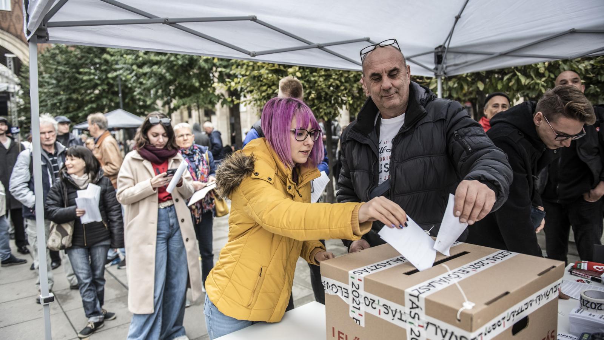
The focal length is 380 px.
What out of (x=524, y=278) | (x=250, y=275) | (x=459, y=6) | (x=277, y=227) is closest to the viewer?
(x=524, y=278)

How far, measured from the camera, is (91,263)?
3.86m

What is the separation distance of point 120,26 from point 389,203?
7.82ft

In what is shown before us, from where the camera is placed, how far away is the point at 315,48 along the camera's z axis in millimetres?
3670

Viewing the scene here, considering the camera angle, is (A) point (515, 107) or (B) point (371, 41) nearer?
(A) point (515, 107)

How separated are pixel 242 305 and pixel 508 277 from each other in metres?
1.08

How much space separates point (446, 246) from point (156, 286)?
2.66m

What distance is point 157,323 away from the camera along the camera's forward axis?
122 inches

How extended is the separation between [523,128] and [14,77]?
3754 cm

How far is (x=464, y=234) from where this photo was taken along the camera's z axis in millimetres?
1822

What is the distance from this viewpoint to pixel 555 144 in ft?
7.61

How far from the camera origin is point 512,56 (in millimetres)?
4152

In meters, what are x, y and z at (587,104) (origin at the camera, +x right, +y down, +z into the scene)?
(1.65, -0.38, 2.17)

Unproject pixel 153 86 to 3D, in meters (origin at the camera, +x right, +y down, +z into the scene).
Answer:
(-6.23, -3.48, 15.77)

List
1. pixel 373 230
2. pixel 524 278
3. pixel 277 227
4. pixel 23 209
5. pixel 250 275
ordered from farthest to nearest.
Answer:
pixel 23 209 > pixel 373 230 > pixel 250 275 > pixel 277 227 > pixel 524 278

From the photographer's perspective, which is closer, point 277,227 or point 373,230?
point 277,227

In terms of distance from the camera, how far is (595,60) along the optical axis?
5.70 meters

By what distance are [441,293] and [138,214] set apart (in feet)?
8.89

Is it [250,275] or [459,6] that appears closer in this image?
[250,275]

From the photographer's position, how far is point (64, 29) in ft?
7.89

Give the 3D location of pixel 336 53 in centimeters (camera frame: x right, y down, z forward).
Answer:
(35, -118, 382)

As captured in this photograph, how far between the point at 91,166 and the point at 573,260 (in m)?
5.83

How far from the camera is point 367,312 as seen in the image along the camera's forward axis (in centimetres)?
112
